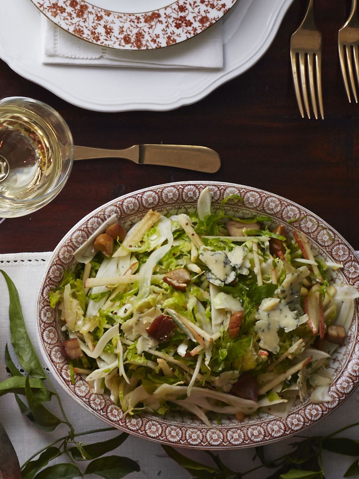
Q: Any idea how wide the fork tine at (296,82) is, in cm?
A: about 0.4 centimeters
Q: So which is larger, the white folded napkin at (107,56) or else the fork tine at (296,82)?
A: the white folded napkin
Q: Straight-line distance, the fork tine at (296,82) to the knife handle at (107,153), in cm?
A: about 17.7 centimeters
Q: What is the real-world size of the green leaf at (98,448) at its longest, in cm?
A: about 4.8 centimeters
